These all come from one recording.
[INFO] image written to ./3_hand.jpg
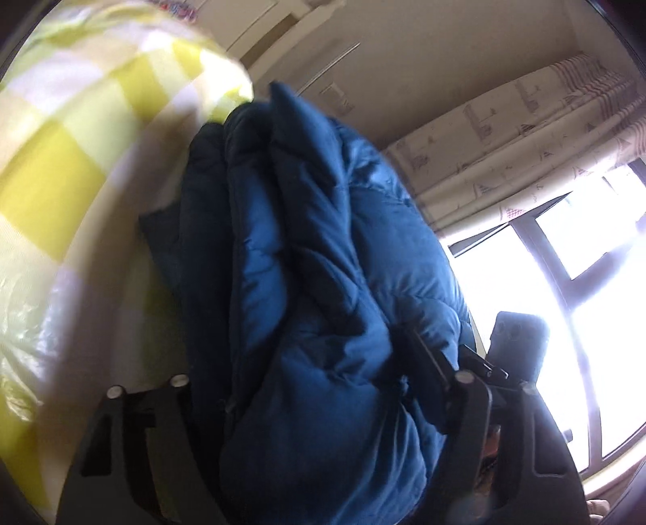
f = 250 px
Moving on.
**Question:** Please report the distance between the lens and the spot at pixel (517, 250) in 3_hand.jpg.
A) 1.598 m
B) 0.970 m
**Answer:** B

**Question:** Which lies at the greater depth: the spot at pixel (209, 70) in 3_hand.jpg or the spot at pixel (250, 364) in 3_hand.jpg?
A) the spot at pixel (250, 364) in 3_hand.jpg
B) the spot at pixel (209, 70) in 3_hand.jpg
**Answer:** B

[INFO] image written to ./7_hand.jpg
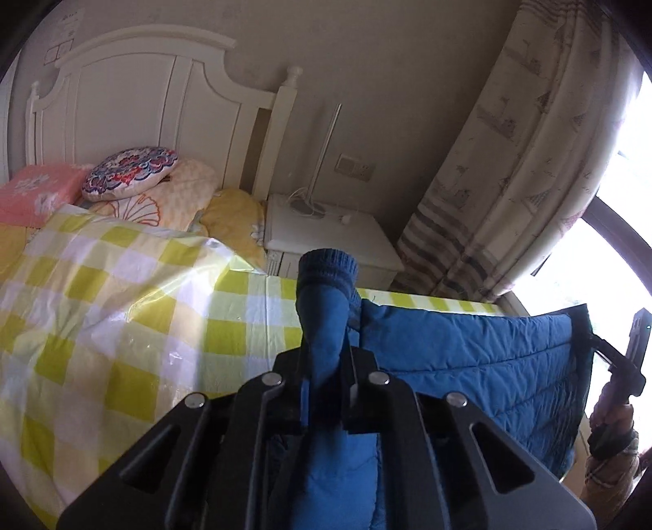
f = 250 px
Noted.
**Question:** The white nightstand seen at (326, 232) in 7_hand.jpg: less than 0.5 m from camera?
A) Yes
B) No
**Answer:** B

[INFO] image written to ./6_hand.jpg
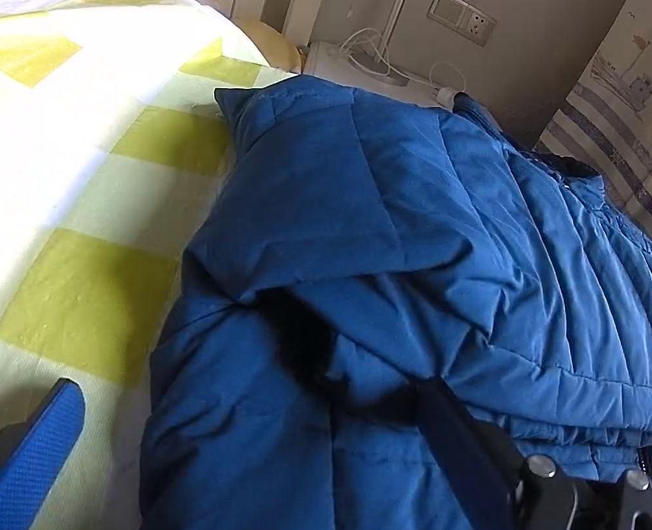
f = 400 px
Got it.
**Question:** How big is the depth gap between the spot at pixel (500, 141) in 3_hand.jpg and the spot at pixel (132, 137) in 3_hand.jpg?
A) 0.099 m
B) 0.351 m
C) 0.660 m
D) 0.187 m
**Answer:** C

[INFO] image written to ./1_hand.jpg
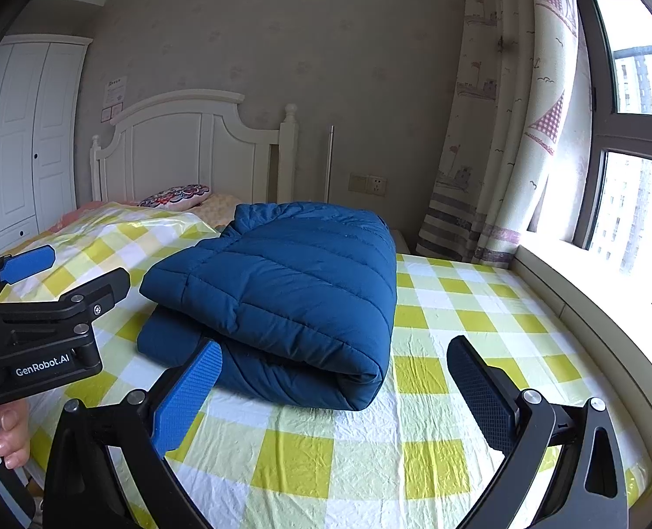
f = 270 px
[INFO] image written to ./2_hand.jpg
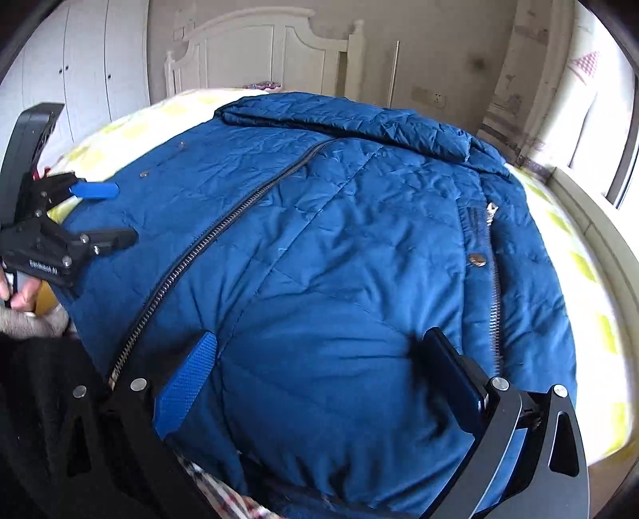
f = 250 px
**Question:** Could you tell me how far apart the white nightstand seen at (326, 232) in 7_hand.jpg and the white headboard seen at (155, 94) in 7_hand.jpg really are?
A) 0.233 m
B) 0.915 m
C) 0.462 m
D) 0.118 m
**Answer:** B

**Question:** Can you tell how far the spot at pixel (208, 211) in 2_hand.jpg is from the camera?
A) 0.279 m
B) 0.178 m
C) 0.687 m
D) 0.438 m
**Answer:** B

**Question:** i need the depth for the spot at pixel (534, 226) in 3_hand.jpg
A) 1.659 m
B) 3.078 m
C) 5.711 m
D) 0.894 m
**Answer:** D

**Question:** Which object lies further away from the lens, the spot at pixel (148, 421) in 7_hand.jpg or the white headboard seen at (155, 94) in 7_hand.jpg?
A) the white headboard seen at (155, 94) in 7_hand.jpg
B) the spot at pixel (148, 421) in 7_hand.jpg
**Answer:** A

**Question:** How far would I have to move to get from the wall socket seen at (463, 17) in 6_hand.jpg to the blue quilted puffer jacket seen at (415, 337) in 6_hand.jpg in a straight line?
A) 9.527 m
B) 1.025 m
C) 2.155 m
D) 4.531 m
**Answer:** B

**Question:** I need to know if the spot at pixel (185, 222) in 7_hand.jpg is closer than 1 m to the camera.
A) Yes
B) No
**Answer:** A

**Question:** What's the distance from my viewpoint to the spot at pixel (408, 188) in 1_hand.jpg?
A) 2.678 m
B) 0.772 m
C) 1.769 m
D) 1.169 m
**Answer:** D

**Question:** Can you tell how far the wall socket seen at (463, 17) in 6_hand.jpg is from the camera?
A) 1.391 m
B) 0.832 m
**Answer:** B

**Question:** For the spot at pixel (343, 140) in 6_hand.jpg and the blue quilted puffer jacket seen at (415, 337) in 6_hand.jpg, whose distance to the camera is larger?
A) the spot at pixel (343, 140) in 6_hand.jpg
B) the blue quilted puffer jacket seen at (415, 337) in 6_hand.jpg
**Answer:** A

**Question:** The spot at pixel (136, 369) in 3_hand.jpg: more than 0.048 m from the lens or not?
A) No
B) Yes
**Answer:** B

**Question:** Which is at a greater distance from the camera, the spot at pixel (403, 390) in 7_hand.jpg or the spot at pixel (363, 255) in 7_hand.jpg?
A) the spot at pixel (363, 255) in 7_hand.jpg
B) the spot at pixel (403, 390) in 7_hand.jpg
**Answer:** A

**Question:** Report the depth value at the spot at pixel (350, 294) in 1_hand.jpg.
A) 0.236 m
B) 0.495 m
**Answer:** A

